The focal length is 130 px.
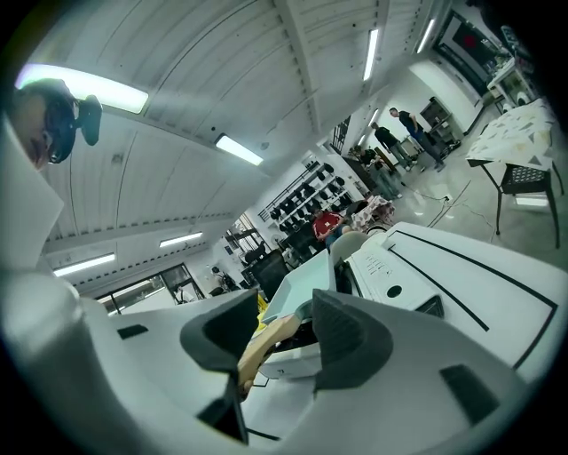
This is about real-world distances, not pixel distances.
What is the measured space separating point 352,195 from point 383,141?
1855 millimetres

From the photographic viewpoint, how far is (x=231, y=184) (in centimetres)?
303.6

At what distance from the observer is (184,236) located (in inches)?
105.75

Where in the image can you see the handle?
(267, 347)

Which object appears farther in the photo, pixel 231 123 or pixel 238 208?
pixel 238 208

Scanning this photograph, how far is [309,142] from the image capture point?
11.067 feet

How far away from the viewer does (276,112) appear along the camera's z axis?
1987mm

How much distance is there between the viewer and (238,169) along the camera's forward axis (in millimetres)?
2726

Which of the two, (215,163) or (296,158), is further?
(296,158)

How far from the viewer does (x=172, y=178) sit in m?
1.716

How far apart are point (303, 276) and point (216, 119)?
2.187 meters

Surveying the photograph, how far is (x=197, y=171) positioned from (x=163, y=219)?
1.279 m

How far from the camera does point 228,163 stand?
239.3 centimetres

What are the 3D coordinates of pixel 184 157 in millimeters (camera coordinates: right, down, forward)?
(-1469, -1029, 1591)

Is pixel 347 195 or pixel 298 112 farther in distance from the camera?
pixel 347 195

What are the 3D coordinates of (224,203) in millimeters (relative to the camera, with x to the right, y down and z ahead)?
(-1628, -675, 3537)

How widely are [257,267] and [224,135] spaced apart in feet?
5.615

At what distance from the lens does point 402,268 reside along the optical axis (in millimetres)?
170
